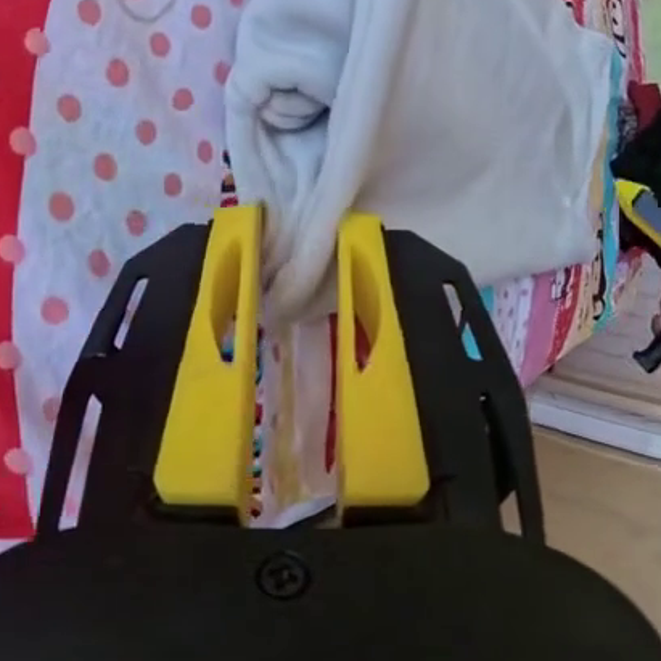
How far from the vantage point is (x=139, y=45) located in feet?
0.41

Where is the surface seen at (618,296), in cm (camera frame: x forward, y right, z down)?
(92.7, 65.6, -4.7)

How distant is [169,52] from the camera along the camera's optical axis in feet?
0.44

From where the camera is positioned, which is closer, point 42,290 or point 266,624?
point 266,624

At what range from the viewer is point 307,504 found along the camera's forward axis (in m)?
0.27

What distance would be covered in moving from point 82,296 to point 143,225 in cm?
3.3

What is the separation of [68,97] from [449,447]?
14.2cm

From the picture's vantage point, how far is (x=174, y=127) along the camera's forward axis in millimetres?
145

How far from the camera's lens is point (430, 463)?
0.243 ft

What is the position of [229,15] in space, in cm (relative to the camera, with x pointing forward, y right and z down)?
(14.5, -3.9, -12.1)

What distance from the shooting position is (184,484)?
68 mm

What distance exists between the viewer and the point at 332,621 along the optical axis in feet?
0.17

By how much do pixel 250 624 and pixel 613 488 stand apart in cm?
203.9

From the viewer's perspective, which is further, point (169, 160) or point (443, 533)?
point (169, 160)

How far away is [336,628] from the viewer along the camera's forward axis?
5.0cm

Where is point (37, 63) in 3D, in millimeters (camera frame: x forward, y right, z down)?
(103, -90, -77)

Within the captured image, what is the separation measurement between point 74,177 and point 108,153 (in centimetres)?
1.4

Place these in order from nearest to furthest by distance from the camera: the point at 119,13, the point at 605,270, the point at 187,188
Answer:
the point at 119,13
the point at 187,188
the point at 605,270

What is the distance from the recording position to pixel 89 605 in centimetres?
4.8

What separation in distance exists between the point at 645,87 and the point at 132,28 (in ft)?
3.93

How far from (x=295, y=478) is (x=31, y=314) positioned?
162mm

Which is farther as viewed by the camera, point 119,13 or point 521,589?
point 119,13

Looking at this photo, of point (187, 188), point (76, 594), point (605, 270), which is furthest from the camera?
point (605, 270)
